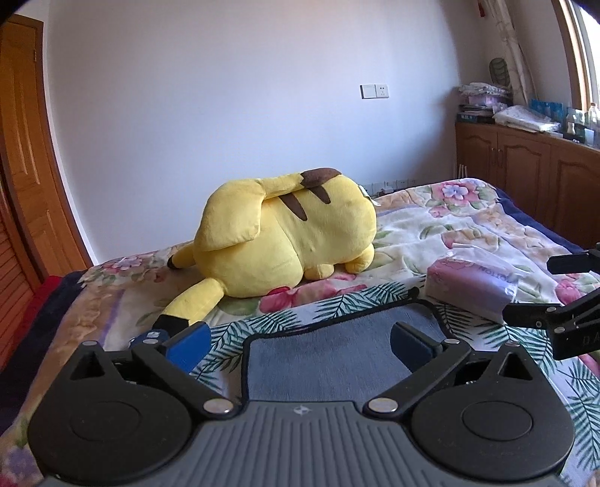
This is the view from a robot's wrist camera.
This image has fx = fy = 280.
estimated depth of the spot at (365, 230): 56.5 centimeters
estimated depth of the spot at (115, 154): 125.3 centimeters
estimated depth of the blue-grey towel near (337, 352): 36.9 centimeters
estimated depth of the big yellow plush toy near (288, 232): 54.7 centimeters
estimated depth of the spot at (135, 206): 142.5 centimeters
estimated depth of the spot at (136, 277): 66.8 centimeters
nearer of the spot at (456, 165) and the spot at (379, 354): the spot at (379, 354)
